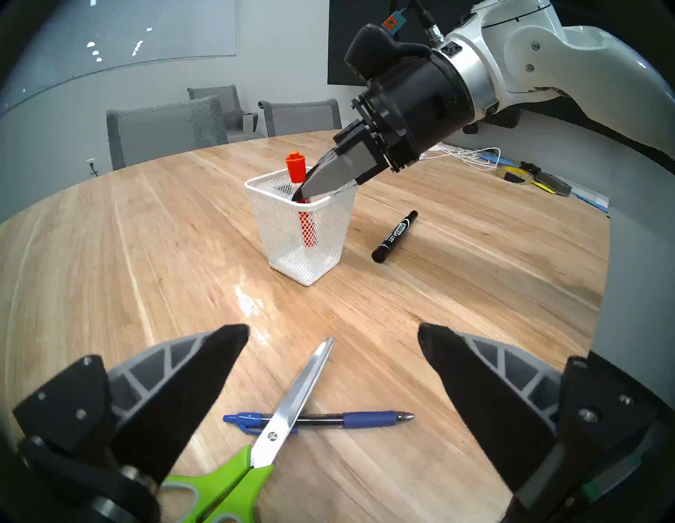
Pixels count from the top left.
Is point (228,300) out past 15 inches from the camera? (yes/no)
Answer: No
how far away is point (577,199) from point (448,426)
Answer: 33.9 inches
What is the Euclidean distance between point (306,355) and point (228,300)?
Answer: 4.5 inches
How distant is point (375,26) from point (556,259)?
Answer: 17.0 inches
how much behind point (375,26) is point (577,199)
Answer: 19.1 inches
